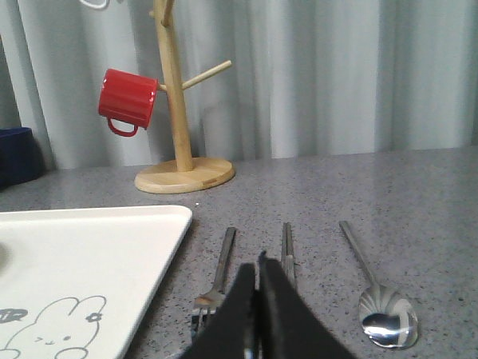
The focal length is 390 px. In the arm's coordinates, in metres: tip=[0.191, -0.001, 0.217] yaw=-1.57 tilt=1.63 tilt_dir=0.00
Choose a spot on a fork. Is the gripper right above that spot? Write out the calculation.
Fork: at (206, 303)
Where the gripper would land: below the image
Error right in the image ≈ -0.045 m
Error up in the image ≈ 0.132 m
Image right, in the arm's axes = (cos(yaw), sin(yaw)) = (cos(-1.57), sin(-1.57)) = (0.001, -1.000)
Image up, in the arm's axes = (-sin(yaw), cos(yaw)) = (1.000, 0.001)
Move = error right · image right + error up · image up = -0.045 · (0.001, -1.000) + 0.132 · (1.000, 0.001) = (0.132, 0.045) m
New position = tip + move = (0.191, -0.001) + (0.132, 0.045) = (0.323, 0.044) m
Length of the move = √(0.132² + 0.045²) = 0.139 m
Lined up (within 0.02 m)? 0.139 ≥ 0.02, so no
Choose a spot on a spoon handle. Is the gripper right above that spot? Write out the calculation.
Spoon handle: at (345, 225)
Where the gripper would land: below the image
Error right in the image ≈ 0.079 m
Error up in the image ≈ 0.271 m
Image right, in the arm's axes = (cos(yaw), sin(yaw)) = (cos(-1.57), sin(-1.57)) = (0.001, -1.000)
Image up, in the arm's axes = (-sin(yaw), cos(yaw)) = (1.000, 0.001)
Move = error right · image right + error up · image up = 0.079 · (0.001, -1.000) + 0.271 · (1.000, 0.001) = (0.271, -0.079) m
New position = tip + move = (0.191, -0.001) + (0.271, -0.079) = (0.462, -0.080) m
Length of the move = √(0.271² + (-0.079)²) = 0.282 m
Lined up (within 0.02 m)? 0.282 ≥ 0.02, so no
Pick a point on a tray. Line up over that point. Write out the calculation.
Tray: at (82, 271)
Where the gripper would land: below the image
Error right in the image ≈ -0.167 m
Error up in the image ≈ 0.211 m
Image right, in the arm's axes = (cos(yaw), sin(yaw)) = (cos(-1.57), sin(-1.57)) = (0.001, -1.000)
Image up, in the arm's axes = (-sin(yaw), cos(yaw)) = (1.000, 0.001)
Move = error right · image right + error up · image up = -0.167 · (0.001, -1.000) + 0.211 · (1.000, 0.001) = (0.211, 0.167) m
New position = tip + move = (0.191, -0.001) + (0.211, 0.167) = (0.402, 0.166) m
Length of the move = √(0.211² + 0.167²) = 0.269 m
Lined up already (within 0.02 m)? 0.269 ≥ 0.02, so no
